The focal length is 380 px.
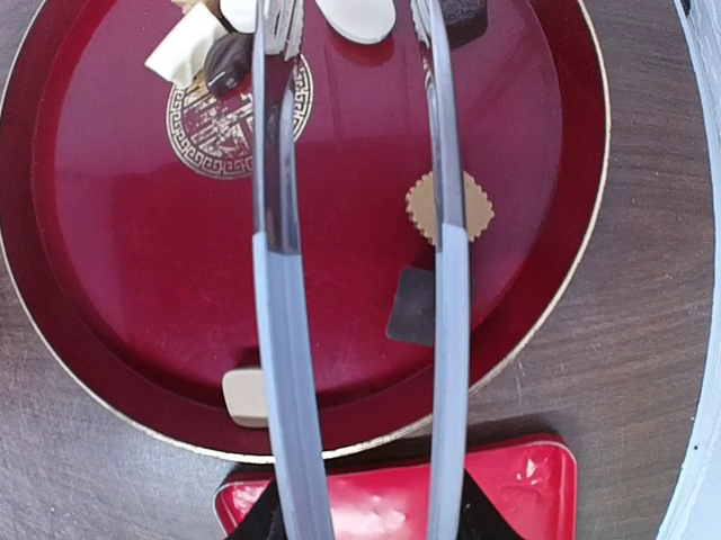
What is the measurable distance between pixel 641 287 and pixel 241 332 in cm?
18.5

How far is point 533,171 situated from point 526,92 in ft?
0.11

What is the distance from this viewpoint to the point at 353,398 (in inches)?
6.19

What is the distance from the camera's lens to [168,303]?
16.0cm

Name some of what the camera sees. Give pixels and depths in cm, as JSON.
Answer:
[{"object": "flat red lid", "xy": [530, 484], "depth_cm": 15.8}, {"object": "dark square", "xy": [412, 306], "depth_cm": 13.4}, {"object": "whitish cube", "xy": [245, 396], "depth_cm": 15.1}]

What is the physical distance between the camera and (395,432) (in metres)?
0.13

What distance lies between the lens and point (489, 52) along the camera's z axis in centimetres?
13.9

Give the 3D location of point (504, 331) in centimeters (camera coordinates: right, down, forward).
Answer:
(5.2, 2.4, 13.6)

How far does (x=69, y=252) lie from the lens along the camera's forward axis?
0.16 meters

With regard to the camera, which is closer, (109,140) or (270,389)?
(270,389)

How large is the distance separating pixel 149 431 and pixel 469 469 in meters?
0.15

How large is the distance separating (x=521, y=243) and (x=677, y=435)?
0.16m

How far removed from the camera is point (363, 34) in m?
0.13

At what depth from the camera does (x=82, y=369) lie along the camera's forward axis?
0.485 feet

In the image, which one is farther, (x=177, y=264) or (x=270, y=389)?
(x=177, y=264)

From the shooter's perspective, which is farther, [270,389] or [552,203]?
[552,203]

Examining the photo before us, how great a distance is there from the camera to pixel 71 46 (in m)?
0.15

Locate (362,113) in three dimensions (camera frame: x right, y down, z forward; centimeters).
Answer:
(-0.2, -6.3, 14.6)
